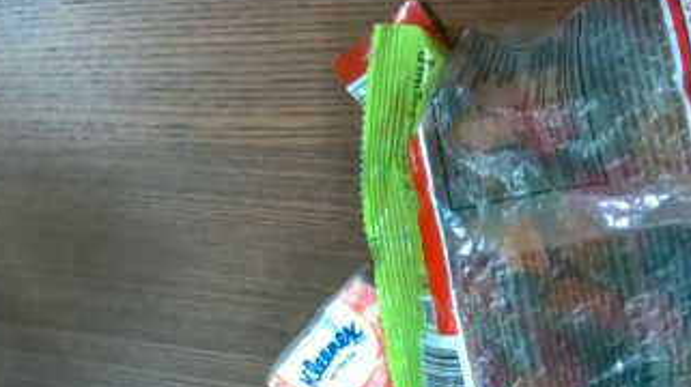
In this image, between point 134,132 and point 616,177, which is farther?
point 134,132

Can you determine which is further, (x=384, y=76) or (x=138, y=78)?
(x=138, y=78)

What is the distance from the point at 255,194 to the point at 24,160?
0.100 m

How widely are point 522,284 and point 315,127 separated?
0.092 metres

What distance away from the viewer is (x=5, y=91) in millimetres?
270

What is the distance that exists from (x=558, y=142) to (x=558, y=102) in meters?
0.010

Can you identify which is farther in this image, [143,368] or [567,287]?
[143,368]

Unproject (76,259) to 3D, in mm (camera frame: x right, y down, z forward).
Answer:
(-112, 27, 278)

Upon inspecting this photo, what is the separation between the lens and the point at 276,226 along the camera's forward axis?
0.856 feet

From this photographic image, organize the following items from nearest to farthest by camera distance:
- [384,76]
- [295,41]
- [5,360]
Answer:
[384,76] < [295,41] < [5,360]

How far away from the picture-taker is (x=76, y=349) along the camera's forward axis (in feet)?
0.938

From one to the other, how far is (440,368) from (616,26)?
0.346 feet

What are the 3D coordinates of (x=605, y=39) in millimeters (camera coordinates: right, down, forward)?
(61, -36, 184)

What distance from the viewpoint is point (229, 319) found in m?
0.271

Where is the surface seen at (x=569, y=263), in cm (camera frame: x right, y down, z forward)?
(5.9, 1.9, 19.8)

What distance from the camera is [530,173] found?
0.196 m

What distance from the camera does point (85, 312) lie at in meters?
0.282

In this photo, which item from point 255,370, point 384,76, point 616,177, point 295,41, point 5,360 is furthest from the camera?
point 5,360

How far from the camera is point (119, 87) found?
0.262 m

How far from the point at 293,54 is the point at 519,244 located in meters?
0.103

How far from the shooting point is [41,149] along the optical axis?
0.272 meters

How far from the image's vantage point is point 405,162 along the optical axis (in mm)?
214

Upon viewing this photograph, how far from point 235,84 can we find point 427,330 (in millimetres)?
110
